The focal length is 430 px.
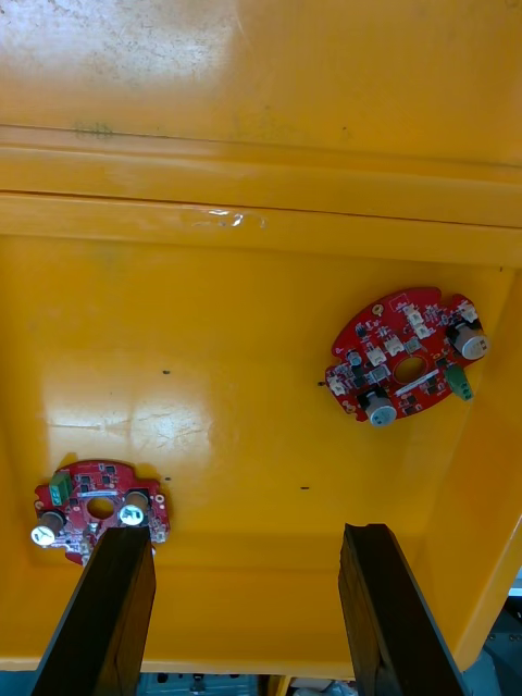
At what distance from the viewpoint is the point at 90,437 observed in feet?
0.910

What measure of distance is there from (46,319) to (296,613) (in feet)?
0.888

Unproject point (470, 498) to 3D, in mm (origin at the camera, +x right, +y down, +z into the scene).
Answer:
(141, 103, 271)

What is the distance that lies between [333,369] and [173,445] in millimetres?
117

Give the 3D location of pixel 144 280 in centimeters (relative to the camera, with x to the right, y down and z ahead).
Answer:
(-5.8, -3.1, 23.1)

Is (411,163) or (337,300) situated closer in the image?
(411,163)

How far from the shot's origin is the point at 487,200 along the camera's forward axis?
15.4 centimetres

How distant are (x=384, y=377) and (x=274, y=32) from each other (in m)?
0.184

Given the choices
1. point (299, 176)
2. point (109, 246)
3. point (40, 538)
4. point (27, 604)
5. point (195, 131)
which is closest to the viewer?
point (299, 176)

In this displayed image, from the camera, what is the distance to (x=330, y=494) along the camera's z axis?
0.303 meters

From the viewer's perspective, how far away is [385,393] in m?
0.254

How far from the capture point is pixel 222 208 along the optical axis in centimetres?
15.5

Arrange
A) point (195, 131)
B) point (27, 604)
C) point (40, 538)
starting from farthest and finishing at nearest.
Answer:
point (27, 604) → point (40, 538) → point (195, 131)

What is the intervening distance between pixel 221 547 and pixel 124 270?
0.224m

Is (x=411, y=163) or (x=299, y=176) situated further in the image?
(x=411, y=163)

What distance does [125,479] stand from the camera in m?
0.288

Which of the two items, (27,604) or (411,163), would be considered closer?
(411,163)

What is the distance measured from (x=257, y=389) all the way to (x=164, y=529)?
0.126 meters

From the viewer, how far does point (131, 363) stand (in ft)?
0.833

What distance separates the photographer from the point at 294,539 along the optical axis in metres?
0.323

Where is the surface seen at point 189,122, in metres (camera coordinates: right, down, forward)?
(-0.029, -0.101, 0.200)

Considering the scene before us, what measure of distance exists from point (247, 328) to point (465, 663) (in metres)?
0.274

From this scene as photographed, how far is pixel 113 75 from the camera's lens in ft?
0.629
